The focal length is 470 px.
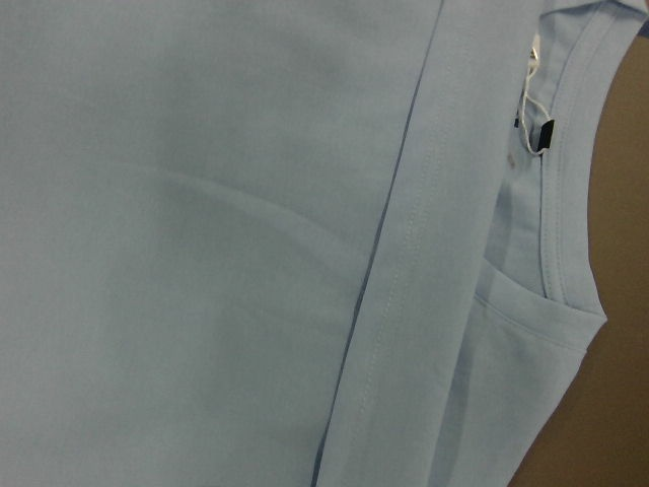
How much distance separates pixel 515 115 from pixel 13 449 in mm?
288

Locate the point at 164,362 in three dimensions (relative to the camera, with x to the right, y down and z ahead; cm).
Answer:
(-7.6, 5.7, 22.2)

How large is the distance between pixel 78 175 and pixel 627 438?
292 mm

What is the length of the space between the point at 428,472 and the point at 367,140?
0.519ft

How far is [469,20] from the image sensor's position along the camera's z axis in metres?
0.243

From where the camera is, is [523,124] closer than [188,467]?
No

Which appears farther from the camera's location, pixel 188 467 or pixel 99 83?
pixel 99 83

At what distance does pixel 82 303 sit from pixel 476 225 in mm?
193

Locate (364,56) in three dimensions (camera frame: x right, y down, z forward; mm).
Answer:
(20, -96, 243)

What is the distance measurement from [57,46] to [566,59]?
268 mm

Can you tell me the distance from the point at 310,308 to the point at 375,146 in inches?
3.43

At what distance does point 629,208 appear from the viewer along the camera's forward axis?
0.752 ft

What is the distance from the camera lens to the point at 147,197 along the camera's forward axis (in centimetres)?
23.5

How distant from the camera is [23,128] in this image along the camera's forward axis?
243 mm

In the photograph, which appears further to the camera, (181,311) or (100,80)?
(100,80)

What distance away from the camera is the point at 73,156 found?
0.240 meters

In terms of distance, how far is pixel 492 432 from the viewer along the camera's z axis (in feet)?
0.702

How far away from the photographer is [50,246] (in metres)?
0.233

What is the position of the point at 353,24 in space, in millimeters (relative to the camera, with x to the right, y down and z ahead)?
(14, -114, 246)

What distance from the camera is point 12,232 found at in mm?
234

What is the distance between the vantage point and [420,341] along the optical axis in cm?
21.6
